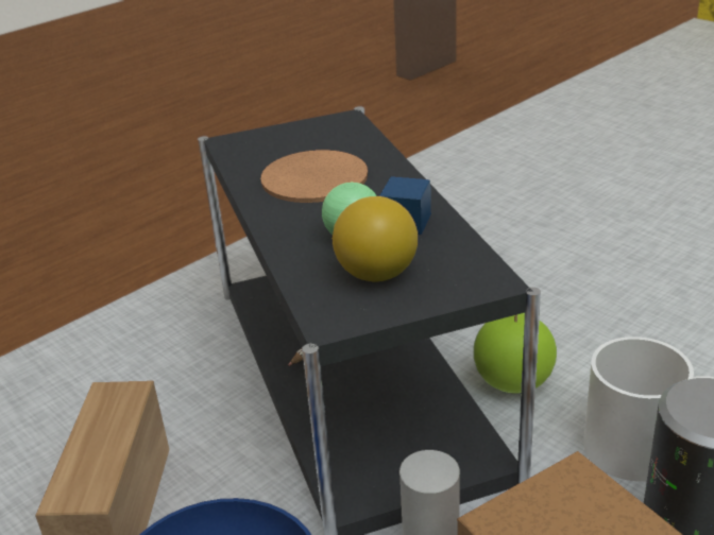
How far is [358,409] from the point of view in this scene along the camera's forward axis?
29.33 inches

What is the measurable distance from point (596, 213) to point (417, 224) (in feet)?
1.42

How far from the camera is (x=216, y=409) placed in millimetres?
780

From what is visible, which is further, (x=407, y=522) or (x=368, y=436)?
(x=368, y=436)

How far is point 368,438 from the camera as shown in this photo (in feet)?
2.34

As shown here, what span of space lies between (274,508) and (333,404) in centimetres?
14.5

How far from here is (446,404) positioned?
743 mm

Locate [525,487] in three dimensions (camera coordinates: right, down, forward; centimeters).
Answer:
(10.5, 13.7, 56.5)

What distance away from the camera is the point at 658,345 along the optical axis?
2.266ft

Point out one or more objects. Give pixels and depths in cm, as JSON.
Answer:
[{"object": "coaster", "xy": [311, 175], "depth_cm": 74.4}, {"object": "can", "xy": [707, 456], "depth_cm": 54.7}, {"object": "ball", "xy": [375, 239], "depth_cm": 57.5}, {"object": "block", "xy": [108, 464], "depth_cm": 62.4}]

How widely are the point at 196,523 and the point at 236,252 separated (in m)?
0.42

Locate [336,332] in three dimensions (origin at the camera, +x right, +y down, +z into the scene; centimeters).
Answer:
(-1.3, 4.1, 56.5)

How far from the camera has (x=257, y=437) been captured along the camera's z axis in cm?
74.6

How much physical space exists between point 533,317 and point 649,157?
0.62 metres

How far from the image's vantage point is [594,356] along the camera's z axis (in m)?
0.68

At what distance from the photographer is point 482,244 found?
644mm

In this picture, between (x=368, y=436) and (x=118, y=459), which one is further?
(x=368, y=436)
